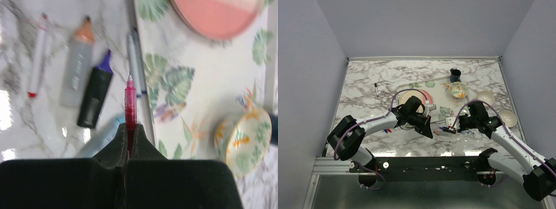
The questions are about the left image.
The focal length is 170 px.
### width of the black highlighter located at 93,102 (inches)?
0.9 in

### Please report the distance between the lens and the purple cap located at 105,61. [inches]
8.0 in

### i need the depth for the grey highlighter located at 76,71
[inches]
7.5 in

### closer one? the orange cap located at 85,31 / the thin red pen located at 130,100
The thin red pen

